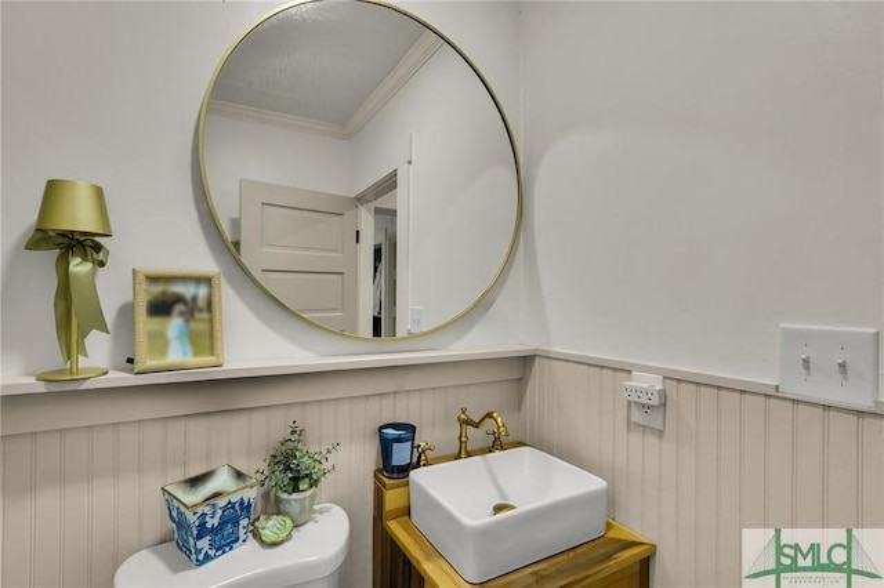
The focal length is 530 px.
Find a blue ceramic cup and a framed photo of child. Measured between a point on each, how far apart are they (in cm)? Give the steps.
Blue ceramic cup: pixel (397, 447), depth ≈ 105.9 cm
Framed photo of child: pixel (177, 319), depth ≈ 89.0 cm
Difference in the image plane ≈ 44.0 cm
Depth difference = 105.9 − 89.0 = 16.9 cm
Total distance = √(difference in the image plane² + depth difference²) = √(44.0² + 16.9²) = 47.1 cm
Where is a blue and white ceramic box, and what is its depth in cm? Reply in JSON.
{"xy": [210, 512], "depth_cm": 83.6}
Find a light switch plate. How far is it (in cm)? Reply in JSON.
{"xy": [829, 363], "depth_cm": 74.6}
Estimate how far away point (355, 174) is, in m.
1.073
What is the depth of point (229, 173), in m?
0.963
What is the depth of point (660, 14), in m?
0.974
